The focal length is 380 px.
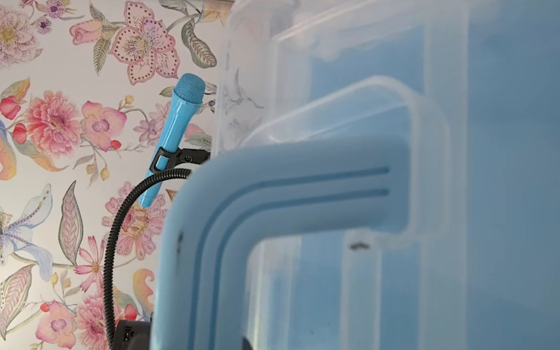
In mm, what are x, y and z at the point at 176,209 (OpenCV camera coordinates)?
(-15, 5, 54)

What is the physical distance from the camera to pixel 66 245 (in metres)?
0.725

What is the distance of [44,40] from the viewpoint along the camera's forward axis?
69.1 centimetres

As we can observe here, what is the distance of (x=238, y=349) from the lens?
7.8 cm

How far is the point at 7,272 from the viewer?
0.694 metres

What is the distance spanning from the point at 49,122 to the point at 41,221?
19.9 centimetres

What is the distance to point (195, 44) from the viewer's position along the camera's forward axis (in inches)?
30.38

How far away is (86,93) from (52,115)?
8.5 centimetres

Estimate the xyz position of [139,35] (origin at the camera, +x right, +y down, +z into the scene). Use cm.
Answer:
(-29.9, -27.8, 74.1)

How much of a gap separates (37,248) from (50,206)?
0.088m

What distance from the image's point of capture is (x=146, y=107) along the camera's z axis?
0.753m

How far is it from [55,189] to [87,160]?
0.090m

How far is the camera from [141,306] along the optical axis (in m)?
0.772

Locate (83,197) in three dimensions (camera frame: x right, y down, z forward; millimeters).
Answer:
(-415, 46, 729)

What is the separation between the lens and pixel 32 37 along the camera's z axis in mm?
684

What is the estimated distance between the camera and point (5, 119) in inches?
26.69

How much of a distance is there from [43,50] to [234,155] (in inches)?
32.99
